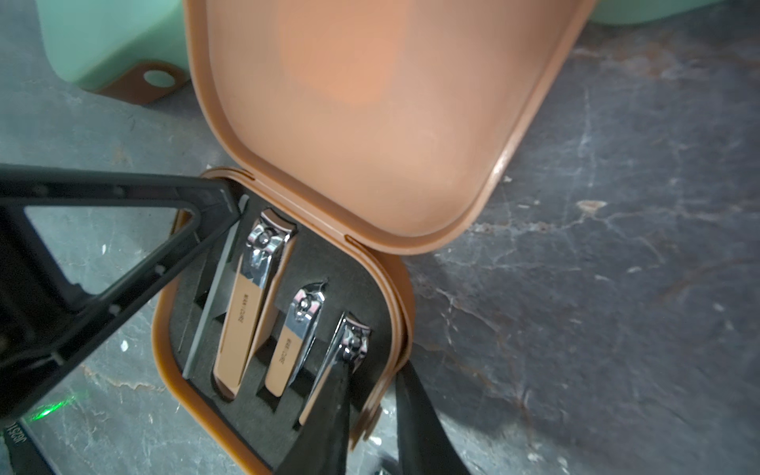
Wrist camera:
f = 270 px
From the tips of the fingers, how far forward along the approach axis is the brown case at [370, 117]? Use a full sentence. Looking down the gripper's axis, the fingertips are behind the brown case by 1.0 inches.
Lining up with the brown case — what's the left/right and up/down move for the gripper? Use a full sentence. The planar move that aligns the end effector with the brown case is 0.1 inches to the left and 3.2 inches up.
